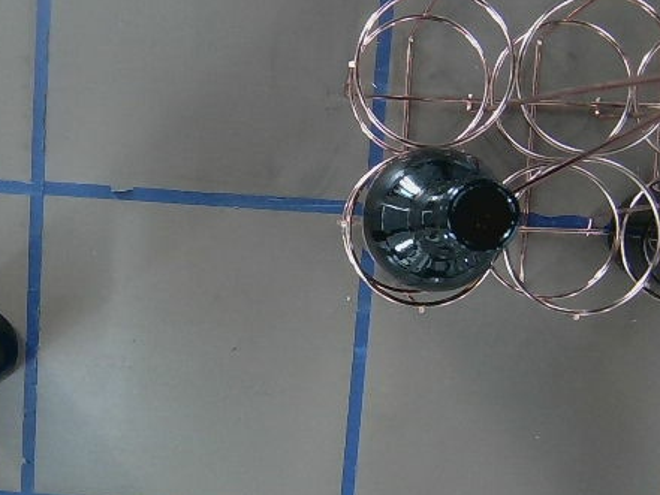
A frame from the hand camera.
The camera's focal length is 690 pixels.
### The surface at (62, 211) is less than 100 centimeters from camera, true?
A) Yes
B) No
A)

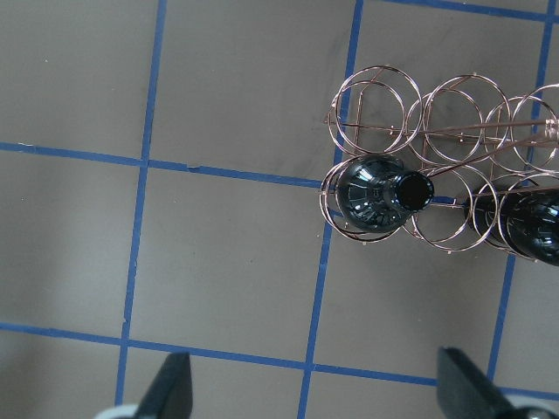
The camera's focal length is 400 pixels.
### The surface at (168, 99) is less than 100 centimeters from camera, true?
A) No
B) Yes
B)

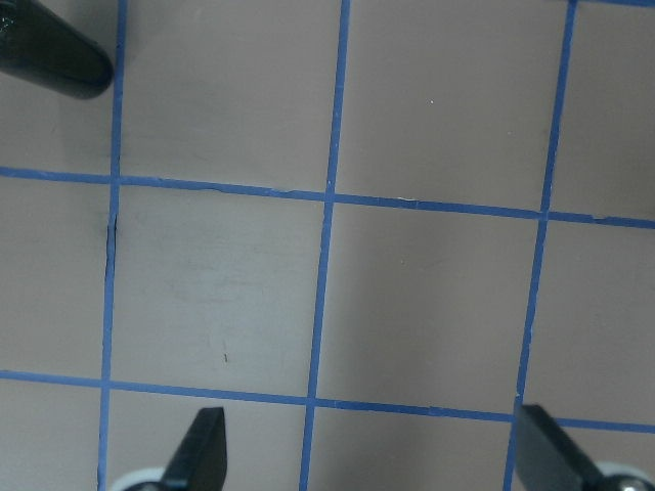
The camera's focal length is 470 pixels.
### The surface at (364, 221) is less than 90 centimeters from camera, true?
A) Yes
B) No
A)

